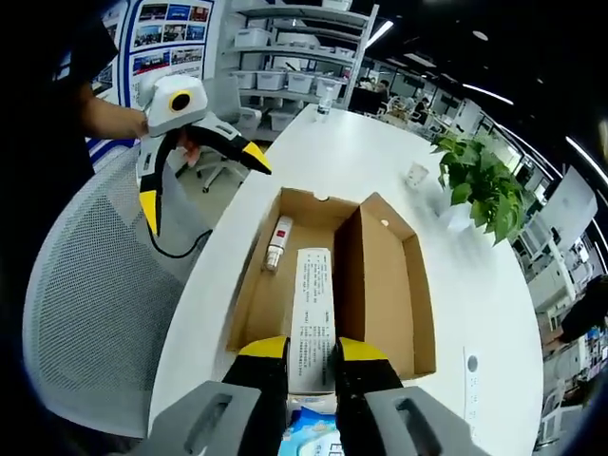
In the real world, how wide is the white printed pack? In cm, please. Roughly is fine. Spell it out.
Three centimetres.
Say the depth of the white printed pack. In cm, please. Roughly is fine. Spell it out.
Twelve centimetres.
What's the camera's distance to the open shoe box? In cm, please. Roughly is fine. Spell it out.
Twenty-nine centimetres.
